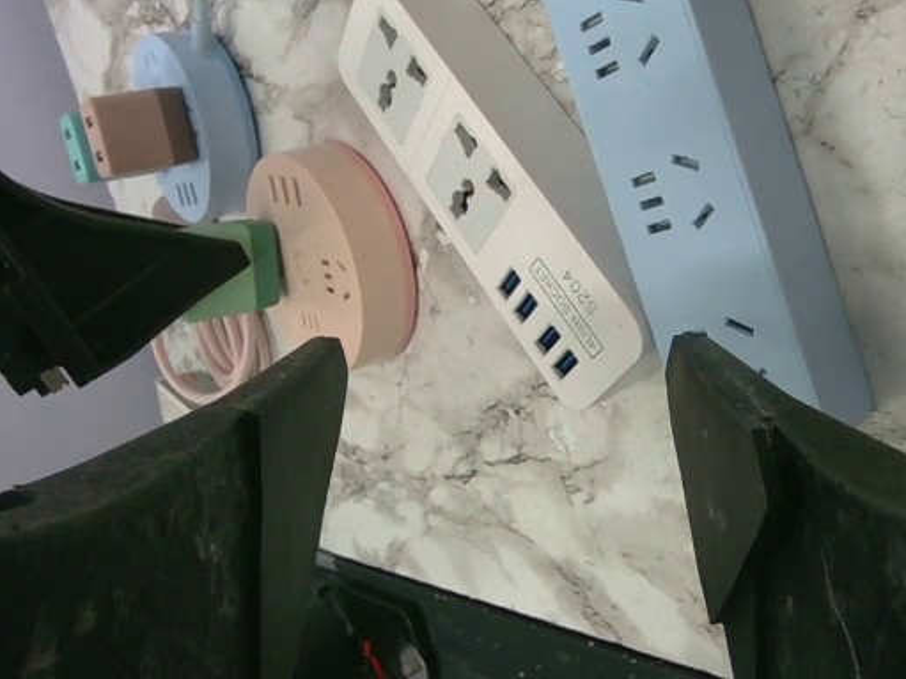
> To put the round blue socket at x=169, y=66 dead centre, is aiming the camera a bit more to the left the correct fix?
Yes
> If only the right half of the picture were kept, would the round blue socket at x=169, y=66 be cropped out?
Yes
